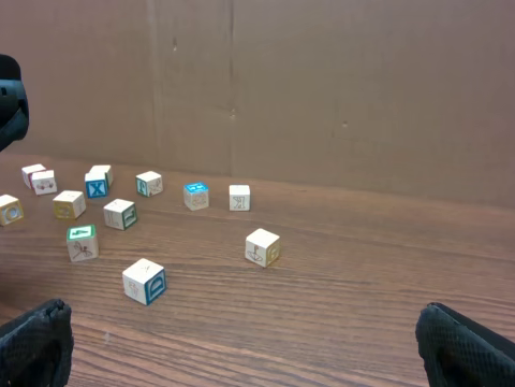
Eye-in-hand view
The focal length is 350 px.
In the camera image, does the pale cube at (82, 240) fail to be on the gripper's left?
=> no
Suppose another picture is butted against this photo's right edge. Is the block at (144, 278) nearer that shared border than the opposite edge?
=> no
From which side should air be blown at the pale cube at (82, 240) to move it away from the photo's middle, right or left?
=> right
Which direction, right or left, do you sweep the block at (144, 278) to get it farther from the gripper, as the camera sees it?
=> left
